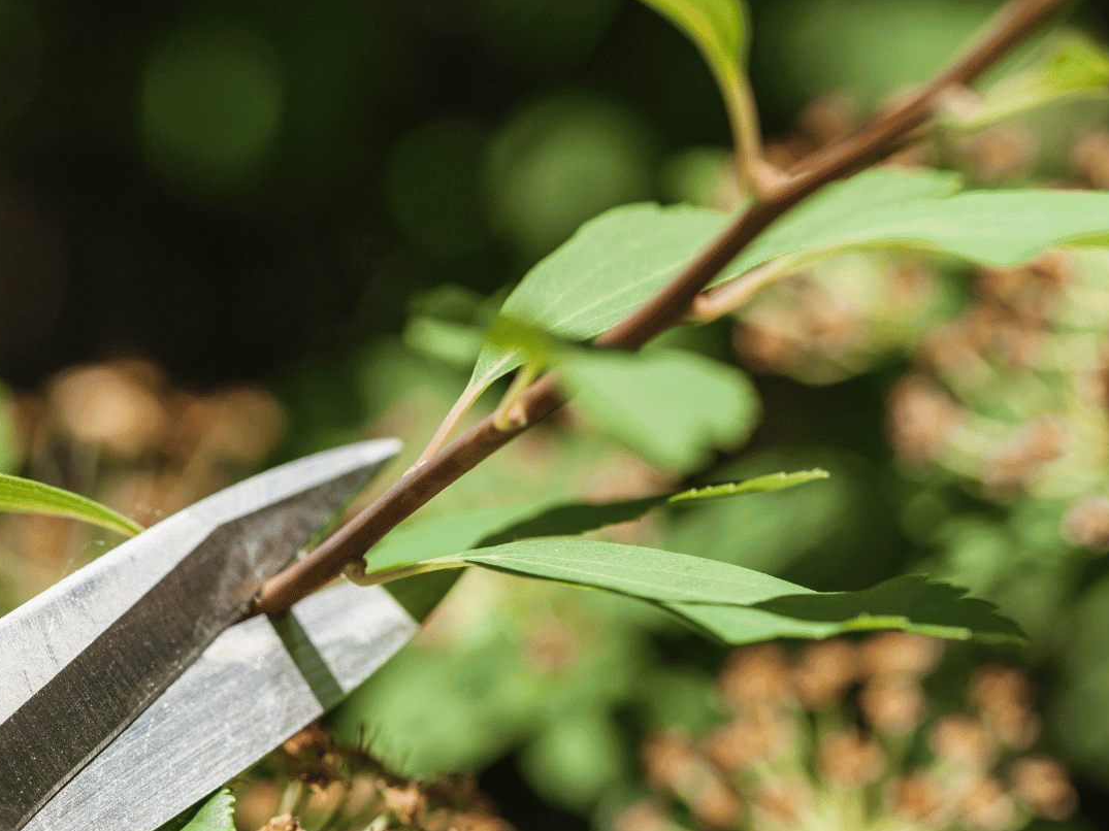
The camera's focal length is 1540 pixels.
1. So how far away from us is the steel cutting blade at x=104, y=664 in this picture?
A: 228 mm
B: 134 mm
B
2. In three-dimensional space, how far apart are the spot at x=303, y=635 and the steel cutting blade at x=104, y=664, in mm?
19 mm
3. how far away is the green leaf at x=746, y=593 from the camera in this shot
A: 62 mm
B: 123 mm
B
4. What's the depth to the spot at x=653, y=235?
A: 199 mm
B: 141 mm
B
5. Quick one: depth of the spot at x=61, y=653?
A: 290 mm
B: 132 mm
B
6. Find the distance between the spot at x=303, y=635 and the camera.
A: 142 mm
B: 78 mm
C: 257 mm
A
